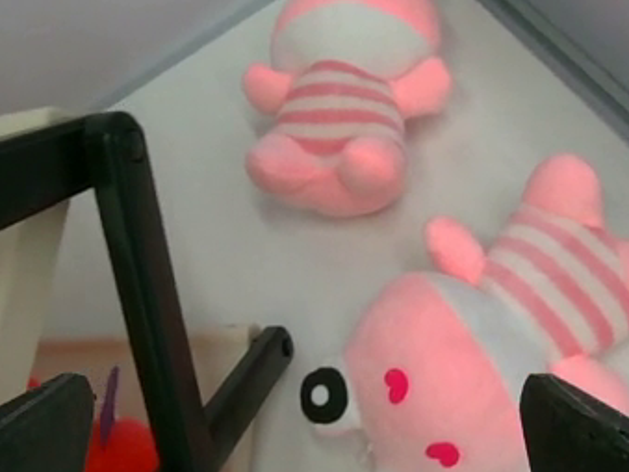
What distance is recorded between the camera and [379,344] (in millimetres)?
340

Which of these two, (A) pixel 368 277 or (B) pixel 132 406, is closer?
(B) pixel 132 406

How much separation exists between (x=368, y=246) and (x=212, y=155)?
0.499 ft

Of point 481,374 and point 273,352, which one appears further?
point 273,352

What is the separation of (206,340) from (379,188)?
13.7 cm

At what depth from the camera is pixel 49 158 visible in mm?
235

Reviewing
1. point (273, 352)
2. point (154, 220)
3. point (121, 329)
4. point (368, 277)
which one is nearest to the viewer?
point (154, 220)

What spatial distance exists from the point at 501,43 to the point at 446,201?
5.06 inches

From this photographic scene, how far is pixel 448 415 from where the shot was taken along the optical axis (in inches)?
12.51

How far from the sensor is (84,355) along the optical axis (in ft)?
1.50

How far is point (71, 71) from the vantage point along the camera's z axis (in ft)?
1.96

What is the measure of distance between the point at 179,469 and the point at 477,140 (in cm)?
29.9

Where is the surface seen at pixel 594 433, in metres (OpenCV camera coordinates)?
(0.043, 0.030, 0.109)

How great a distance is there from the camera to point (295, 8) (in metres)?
0.47

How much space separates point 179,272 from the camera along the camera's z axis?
0.51m

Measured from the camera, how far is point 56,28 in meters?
0.57

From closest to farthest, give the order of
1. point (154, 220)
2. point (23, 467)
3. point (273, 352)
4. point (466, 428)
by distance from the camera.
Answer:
point (23, 467) → point (154, 220) → point (466, 428) → point (273, 352)

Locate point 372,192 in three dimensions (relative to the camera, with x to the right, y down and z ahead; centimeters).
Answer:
(3.4, -2.5, 42.7)

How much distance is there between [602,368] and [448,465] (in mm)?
90

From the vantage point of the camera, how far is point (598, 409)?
11.6 cm

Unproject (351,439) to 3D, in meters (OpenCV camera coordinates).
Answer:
(0.021, 0.116, 0.409)

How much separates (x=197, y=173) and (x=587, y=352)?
31.1 centimetres

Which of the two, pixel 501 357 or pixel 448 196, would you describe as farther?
pixel 448 196
